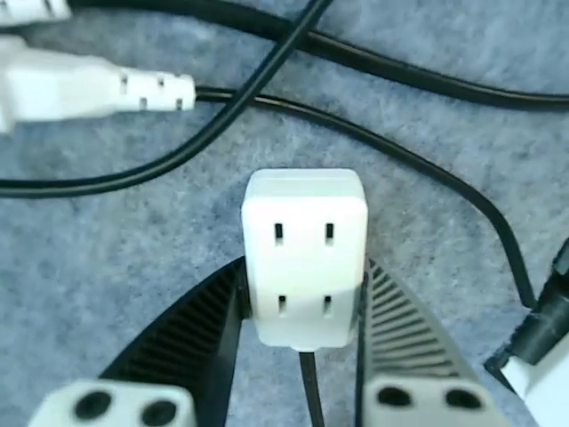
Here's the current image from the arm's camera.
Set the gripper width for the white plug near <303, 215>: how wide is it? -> Around 3 cm, I'd say.
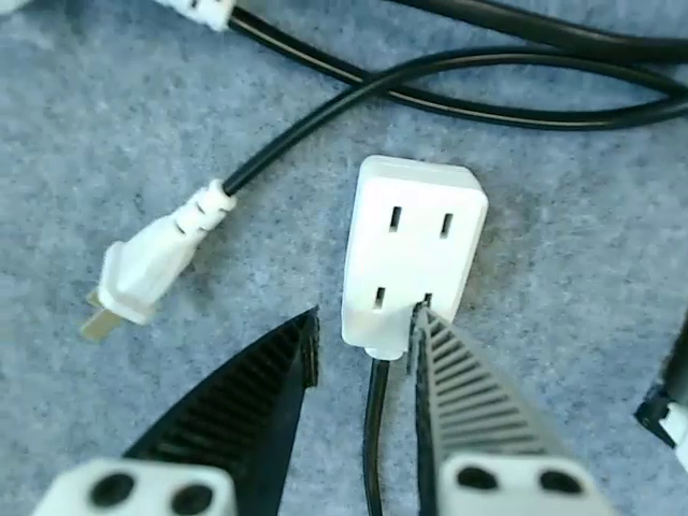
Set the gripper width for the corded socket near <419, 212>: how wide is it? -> Around 4 cm, I'd say.
